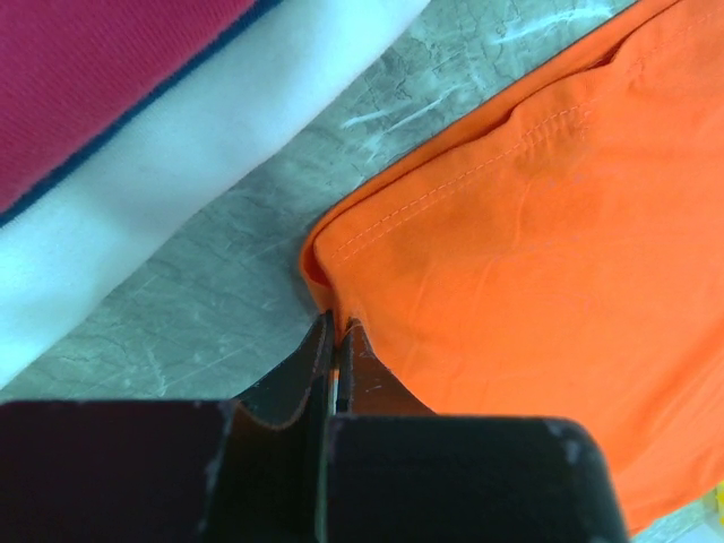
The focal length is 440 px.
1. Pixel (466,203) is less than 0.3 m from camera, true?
Yes.
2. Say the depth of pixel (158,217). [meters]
I'd say 0.095 m.
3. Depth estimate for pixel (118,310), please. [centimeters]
About 14.9 cm.
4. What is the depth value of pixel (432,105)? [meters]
Depth: 0.147 m.
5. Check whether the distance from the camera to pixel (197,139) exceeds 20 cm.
No.
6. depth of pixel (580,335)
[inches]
Maybe 10.1 in.
